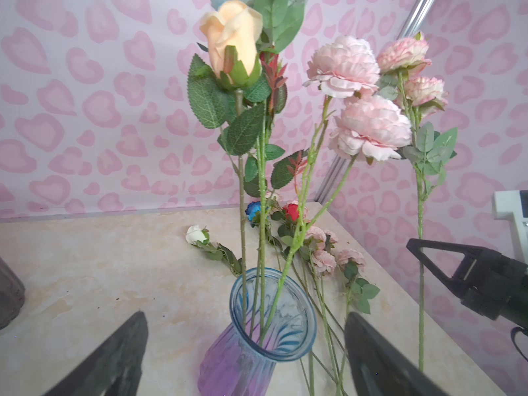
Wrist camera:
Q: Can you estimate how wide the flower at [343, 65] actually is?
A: 6.8 cm
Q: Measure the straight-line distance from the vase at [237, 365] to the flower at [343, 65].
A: 33.5 cm
